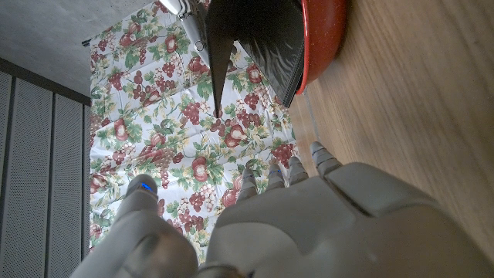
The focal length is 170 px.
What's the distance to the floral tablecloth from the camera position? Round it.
Roughly 30 inches.
